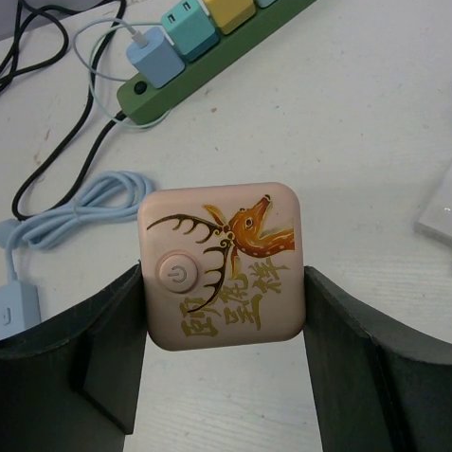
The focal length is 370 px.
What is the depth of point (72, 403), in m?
0.075
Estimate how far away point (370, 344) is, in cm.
7.5
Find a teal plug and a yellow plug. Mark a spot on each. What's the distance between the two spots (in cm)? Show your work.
Teal plug: at (188, 25), depth ~ 35.0 cm
Yellow plug: at (229, 11), depth ~ 35.5 cm
Offset in the image plane ~ 4.2 cm
Depth offset = 35.5 - 35.0 = 0.5 cm
Distance = sqrt(offset in the image plane**2 + depth offset**2) = sqrt(4.2**2 + 0.5**2) = 4.2 cm
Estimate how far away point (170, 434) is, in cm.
32.7
